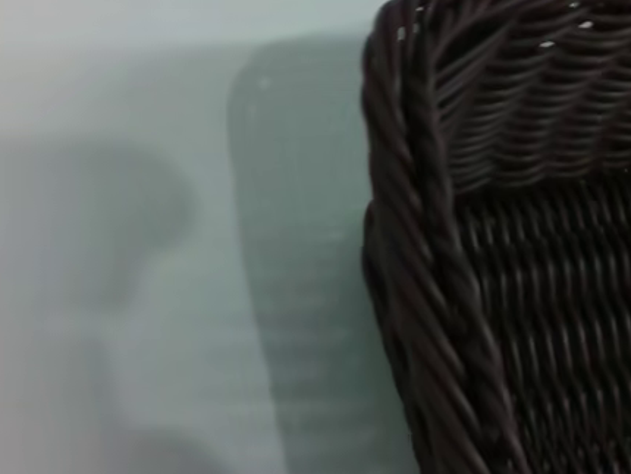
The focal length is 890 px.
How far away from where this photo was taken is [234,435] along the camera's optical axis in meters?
0.353

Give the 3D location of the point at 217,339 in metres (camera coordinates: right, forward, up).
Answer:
(-0.040, 0.363, -0.042)

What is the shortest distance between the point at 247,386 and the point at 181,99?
129 millimetres

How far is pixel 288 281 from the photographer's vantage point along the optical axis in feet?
1.245

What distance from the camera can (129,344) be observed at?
1.154ft

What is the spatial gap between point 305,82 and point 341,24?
3.8 centimetres

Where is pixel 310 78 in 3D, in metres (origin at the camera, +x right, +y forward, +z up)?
(-0.002, 0.413, 0.074)

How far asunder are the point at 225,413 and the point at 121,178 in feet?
0.348

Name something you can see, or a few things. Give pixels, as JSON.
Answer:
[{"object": "brown basket", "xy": [580, 253]}]

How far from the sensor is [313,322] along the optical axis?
14.86 inches

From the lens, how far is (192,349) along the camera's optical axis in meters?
0.358

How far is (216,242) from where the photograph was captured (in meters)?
0.375

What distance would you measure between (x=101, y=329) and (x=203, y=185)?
7.5 centimetres

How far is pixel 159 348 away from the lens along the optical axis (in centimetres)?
35.4

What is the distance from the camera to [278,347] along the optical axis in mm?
369
